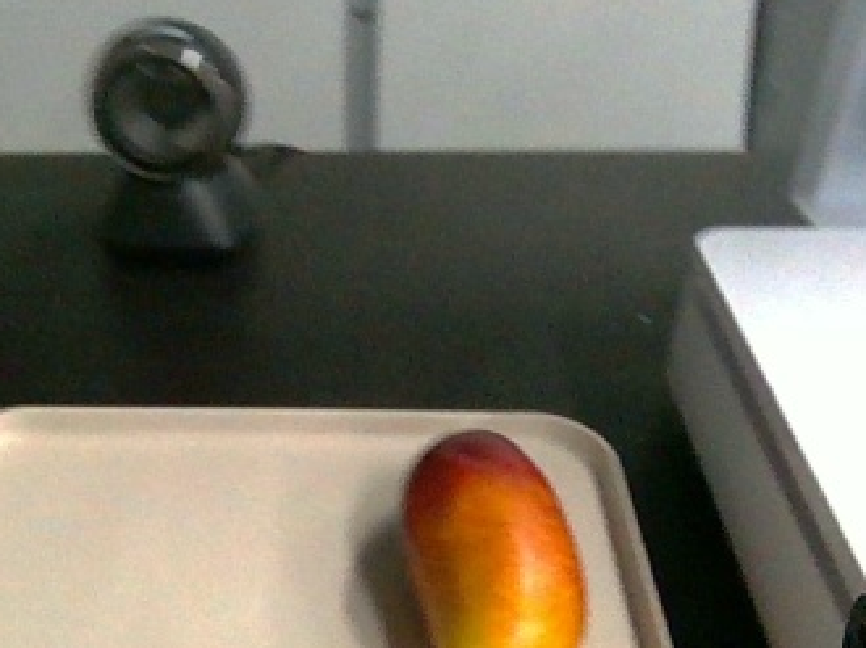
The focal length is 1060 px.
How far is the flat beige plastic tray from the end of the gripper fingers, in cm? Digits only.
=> 32.3
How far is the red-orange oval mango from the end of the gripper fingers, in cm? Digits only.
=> 26.6
